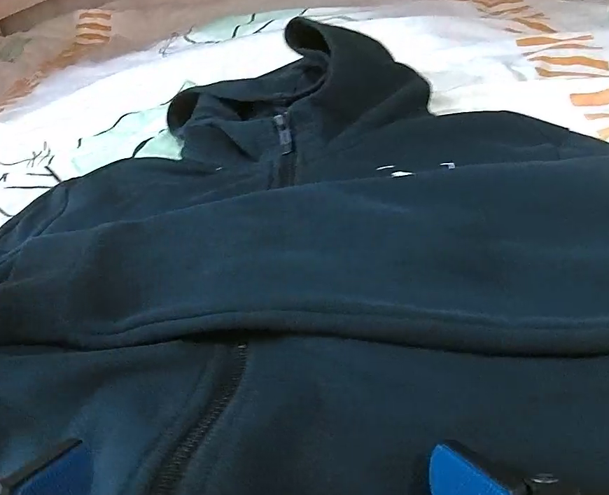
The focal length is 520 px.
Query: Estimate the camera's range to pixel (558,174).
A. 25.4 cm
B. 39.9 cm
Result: A. 25.4 cm
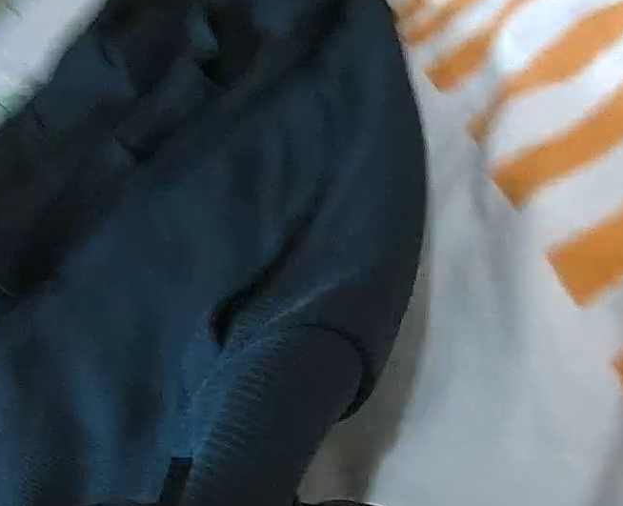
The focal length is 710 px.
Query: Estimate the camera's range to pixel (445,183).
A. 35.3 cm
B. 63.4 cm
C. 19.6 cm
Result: C. 19.6 cm
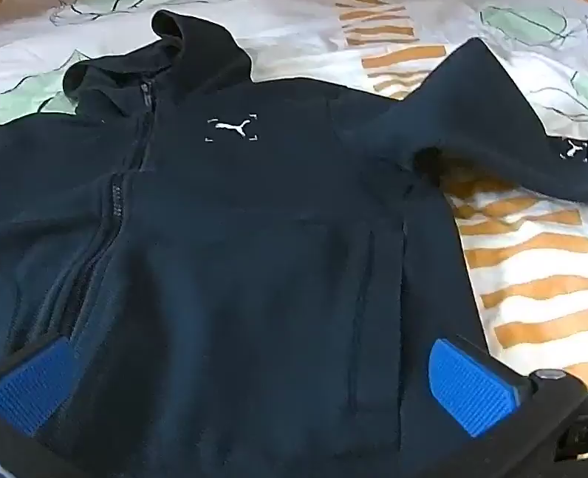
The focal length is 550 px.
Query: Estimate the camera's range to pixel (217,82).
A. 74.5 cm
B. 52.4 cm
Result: B. 52.4 cm
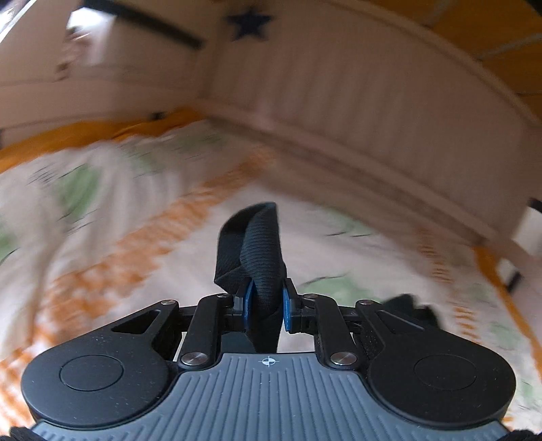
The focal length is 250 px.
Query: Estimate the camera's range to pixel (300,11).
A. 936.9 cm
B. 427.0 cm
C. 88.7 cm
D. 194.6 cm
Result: C. 88.7 cm
